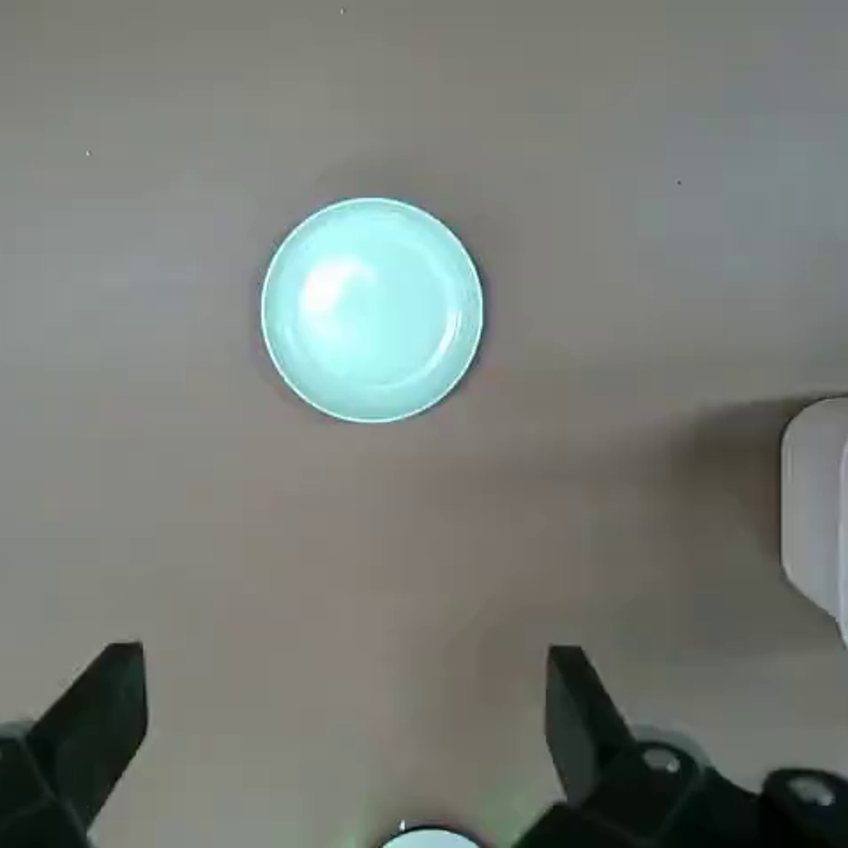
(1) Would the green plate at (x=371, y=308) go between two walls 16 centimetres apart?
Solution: no
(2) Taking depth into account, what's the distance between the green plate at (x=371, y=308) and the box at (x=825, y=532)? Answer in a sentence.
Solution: The actual distance between the green plate at (x=371, y=308) and the box at (x=825, y=532) is close to 43 centimetres.
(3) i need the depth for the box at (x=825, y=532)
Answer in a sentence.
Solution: The estimated depth of the box at (x=825, y=532) from the camera is 57 centimetres.
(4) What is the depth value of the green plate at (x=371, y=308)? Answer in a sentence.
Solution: In this image, the depth of the green plate at (x=371, y=308) is roughly 63 centimetres.
